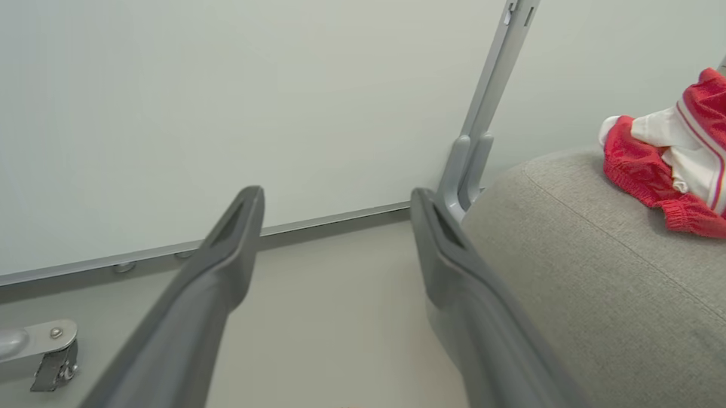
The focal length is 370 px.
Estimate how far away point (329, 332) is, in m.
0.613
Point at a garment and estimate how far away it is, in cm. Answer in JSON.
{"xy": [706, 157], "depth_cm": 36.5}
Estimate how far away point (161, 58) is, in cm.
45.7
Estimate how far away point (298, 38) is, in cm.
51.9
